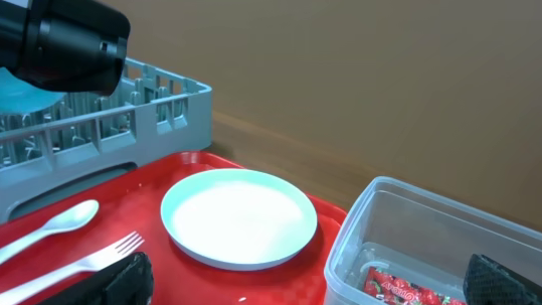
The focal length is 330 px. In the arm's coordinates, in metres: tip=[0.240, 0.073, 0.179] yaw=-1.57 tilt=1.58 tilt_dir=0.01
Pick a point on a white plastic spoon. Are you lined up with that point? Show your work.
White plastic spoon: pixel (66, 221)
Going straight down, the gripper lands: below the picture
Offset right in the picture ≈ -0.218 m
Offset up in the picture ≈ 0.200 m
Picture right, in the arm's axes = (cos(yaw), sin(yaw)) = (cos(-1.57), sin(-1.57)) = (0.001, -1.000)
Picture up, in the arm's axes = (-sin(yaw), cos(yaw)) = (1.000, 0.001)
Move = offset right * picture right + offset up * picture up = -0.218 * (0.001, -1.000) + 0.200 * (1.000, 0.001) = (0.200, 0.218) m
Goal = tip + move = (0.240, 0.073) + (0.200, 0.218) = (0.440, 0.291) m
Distance to move = sqrt(0.200^2 + 0.218^2) = 0.296 m
Lined up (within 0.02 m)? 0.296 >= 0.02, so no
